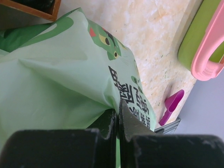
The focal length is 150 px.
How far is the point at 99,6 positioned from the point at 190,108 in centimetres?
86.2

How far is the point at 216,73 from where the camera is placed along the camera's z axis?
591 millimetres

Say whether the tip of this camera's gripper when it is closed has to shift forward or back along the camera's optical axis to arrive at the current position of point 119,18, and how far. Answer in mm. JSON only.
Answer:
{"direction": "forward", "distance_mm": 161}

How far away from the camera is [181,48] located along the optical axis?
511 millimetres

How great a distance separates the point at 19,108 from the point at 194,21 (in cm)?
55.1

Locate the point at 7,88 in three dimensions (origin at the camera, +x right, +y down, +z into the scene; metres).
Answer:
(-0.069, 0.003, 0.102)

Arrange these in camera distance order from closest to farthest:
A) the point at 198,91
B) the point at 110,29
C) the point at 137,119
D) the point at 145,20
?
the point at 137,119
the point at 110,29
the point at 145,20
the point at 198,91

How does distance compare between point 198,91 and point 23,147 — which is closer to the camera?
point 23,147

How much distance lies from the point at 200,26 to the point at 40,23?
45.7cm

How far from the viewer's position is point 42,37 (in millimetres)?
126

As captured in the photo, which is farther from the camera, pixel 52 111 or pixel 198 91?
pixel 198 91

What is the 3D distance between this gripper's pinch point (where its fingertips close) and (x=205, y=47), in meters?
0.41

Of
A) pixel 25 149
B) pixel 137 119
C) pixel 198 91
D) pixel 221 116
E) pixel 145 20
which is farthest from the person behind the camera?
pixel 198 91

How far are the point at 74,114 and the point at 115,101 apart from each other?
0.106 ft

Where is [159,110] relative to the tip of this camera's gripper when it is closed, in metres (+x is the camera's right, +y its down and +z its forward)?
(0.208, 0.101, 0.521)

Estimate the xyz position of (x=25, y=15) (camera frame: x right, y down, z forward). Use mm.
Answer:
(-119, -94, 212)

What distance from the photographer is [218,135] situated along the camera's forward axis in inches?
31.49

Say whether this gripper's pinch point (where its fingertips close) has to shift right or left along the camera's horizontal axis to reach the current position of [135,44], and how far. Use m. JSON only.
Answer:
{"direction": "right", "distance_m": 0.051}

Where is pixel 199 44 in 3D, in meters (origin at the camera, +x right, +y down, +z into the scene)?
(0.268, -0.120, 0.452)

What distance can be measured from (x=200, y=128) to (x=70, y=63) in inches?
38.62

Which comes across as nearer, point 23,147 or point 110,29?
point 23,147

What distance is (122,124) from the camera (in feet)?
0.28

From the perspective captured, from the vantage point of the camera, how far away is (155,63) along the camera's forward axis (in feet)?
1.54

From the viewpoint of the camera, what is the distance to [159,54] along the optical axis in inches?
18.12

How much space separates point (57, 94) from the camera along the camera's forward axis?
111 mm

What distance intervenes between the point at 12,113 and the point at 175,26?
47.1 cm

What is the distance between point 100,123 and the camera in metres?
0.09
